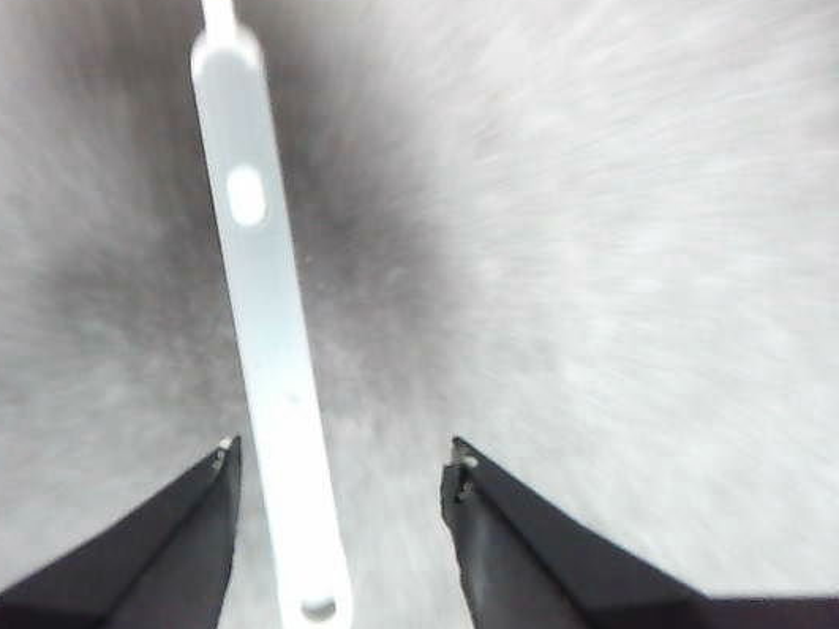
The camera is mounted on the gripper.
To bring the tool in line with the grey handle at (272,350), nudge it left.
Only counting the approach direction, the grey handle at (272,350) is forward of the fingertip plane by 63 mm.
